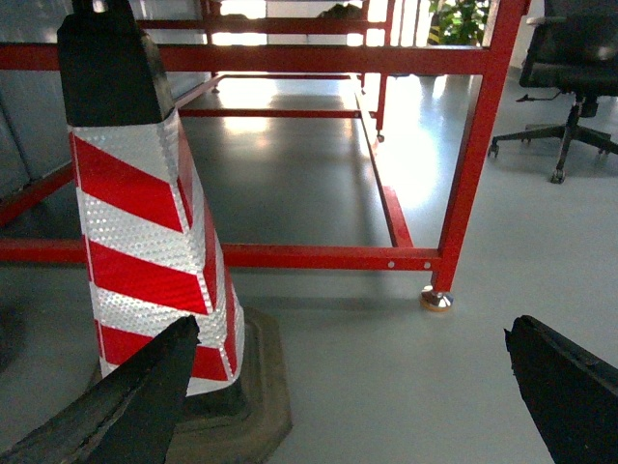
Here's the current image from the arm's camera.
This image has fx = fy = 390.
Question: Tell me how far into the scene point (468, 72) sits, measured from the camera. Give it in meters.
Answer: roughly 0.622 meters

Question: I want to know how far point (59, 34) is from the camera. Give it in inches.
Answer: roughly 15.6 inches

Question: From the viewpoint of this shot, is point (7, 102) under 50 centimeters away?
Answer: nope

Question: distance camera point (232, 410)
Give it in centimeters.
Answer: roughly 62.5 centimeters

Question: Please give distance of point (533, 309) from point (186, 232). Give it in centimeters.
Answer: roughly 82.1 centimeters

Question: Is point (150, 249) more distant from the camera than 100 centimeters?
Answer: nope

